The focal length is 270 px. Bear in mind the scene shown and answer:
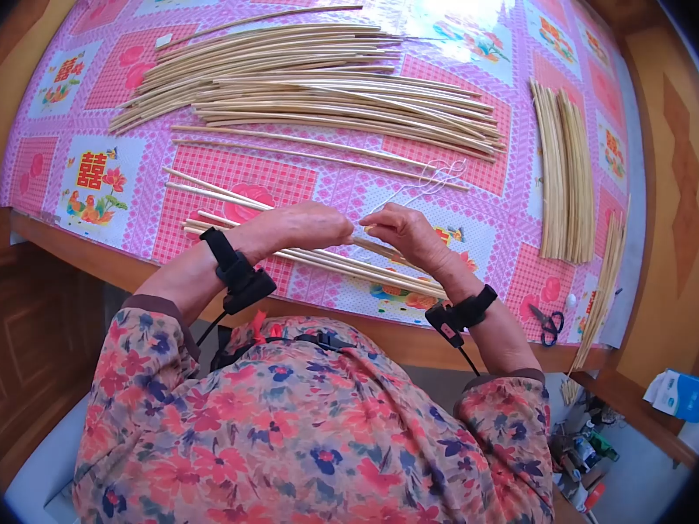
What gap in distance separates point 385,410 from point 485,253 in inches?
17.19

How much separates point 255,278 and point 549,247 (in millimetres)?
670

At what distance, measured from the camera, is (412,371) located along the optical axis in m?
1.75

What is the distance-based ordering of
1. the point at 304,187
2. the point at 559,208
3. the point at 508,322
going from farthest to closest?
the point at 559,208
the point at 304,187
the point at 508,322

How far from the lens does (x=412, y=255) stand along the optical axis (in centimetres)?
35.4

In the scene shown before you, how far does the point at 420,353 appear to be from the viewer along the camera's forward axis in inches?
20.93

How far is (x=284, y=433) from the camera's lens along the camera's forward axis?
0.16m

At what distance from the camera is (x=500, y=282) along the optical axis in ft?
1.79

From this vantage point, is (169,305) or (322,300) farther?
(322,300)

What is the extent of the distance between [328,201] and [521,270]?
0.48m

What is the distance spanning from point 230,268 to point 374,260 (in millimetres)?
288

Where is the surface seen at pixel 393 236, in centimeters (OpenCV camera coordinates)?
(6.1, -3.5, 36.7)

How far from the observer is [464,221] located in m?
0.51

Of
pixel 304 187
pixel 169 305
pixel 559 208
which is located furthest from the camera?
pixel 559 208

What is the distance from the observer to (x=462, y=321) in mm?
347

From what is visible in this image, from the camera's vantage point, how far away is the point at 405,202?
0.49 m

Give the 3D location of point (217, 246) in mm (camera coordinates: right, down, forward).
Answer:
(-144, -16, 267)

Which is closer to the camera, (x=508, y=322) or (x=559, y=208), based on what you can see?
(x=508, y=322)

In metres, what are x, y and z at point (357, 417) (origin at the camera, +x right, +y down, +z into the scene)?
(0.008, 0.128, 0.195)

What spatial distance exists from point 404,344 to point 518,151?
0.52m

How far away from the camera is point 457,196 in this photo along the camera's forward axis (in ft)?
1.64

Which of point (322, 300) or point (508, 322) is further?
point (322, 300)

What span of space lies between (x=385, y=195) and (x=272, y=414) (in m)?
0.41
